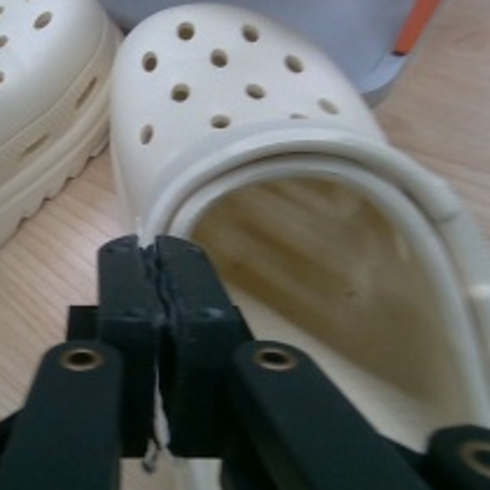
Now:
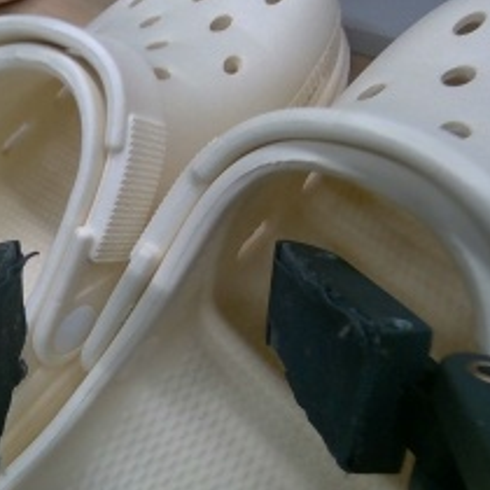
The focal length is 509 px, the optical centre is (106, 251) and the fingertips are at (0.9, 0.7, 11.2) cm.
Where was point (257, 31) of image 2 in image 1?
[22, 51]
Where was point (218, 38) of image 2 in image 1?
out of view
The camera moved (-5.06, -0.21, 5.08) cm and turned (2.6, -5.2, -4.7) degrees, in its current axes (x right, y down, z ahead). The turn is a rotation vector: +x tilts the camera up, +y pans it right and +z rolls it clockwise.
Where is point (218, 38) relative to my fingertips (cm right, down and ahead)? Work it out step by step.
In image 1: out of view, so can't triangulate
Depth ≈ 16.9 cm
Right of the camera = (x - centre x) × depth / focal length = (218 - 106) × 16.9 / 509 = 3.7 cm
Down from the camera = (y - centre y) × depth / focal length = (38 - 251) × 16.9 / 509 = -7.1 cm
Offset = (right, down, depth) - fingertips = (3.7, -7.1, 16.9) - (0.9, 0.7, 11.2) = (2.8, -7.8, 5.7) cm
Would closing now pinch that exact spot? no
